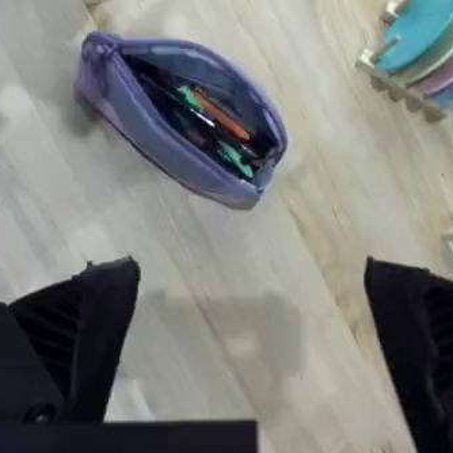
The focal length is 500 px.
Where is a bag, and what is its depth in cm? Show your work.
Position in the image: (197, 117)
Endpoints: (87, 39), (272, 170)
Apparent span = √((272 - 87)² + (170 - 39)²) = 227 px
Physical span ≈ 20.7 cm
Distance from the camera = focal length × physical span / apparent span = 500 × 20.7 / 227 = 45.6 cm
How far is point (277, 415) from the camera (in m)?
0.53
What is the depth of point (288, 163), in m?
0.55
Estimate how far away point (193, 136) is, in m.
0.49
